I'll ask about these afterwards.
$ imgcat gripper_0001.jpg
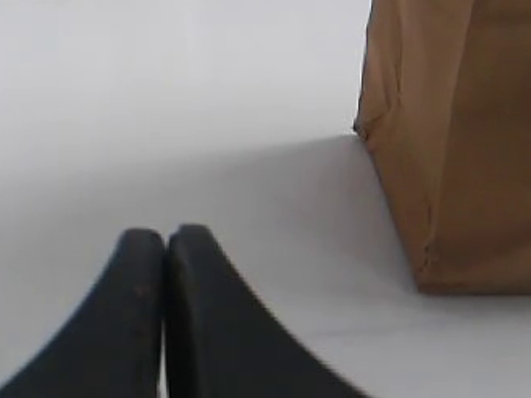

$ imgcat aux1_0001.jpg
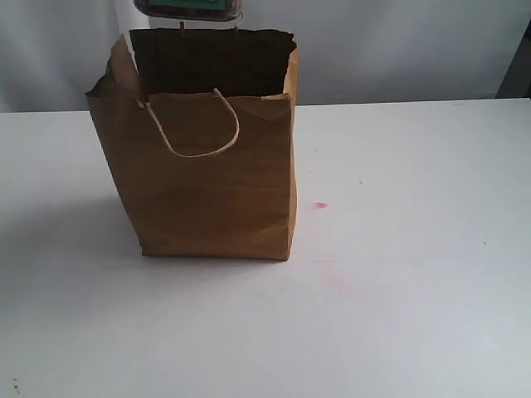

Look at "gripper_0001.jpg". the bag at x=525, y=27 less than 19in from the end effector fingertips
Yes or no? yes
